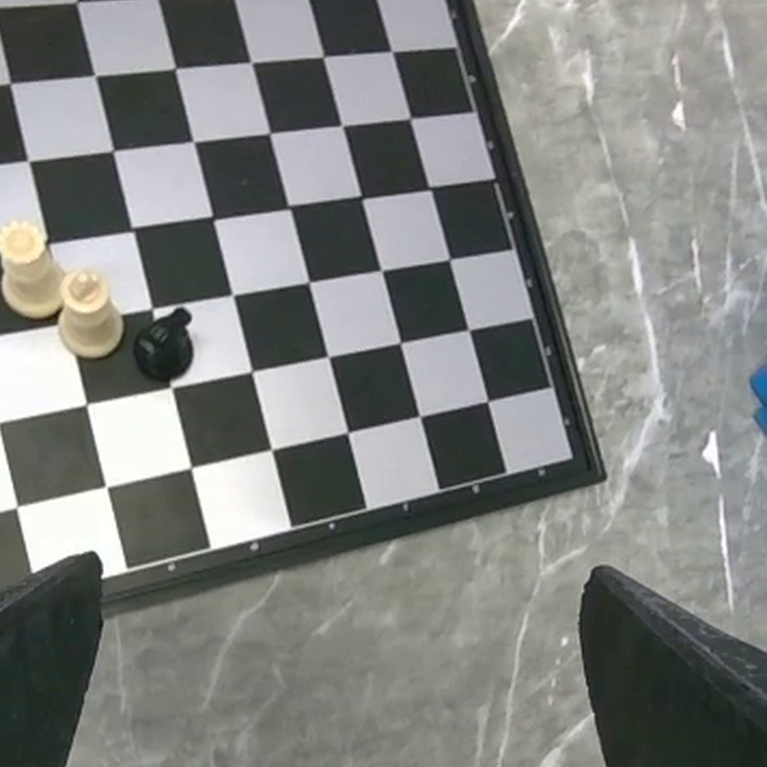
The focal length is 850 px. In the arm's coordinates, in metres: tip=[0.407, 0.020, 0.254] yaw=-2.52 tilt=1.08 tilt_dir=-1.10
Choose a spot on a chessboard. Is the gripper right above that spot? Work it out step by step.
Chessboard: pixel (261, 138)
Spot straight below the gripper: (214, 609)
Gap right in the image ≈ 0.009 m
Gap up in the image ≈ 0.213 m
Image right, in the arm's axes = (cos(yaw), sin(yaw)) = (cos(-2.52), sin(-2.52)) = (-0.813, -0.582)
Image up, in the arm's axes = (-sin(yaw), cos(yaw)) = (0.582, -0.813)
Move = gap right × image right + gap up × image up = 0.009 × (-0.813, -0.582) + 0.213 × (0.582, -0.813) = (0.117, -0.178) m
Target = tip + move = (0.407, 0.020) + (0.117, -0.178) = (0.524, -0.158) m
Length of the move = √(0.117² + (-0.178)²) = 0.213 m
Lined up (within 0.02 m)? 0.213 ≥ 0.02, so no
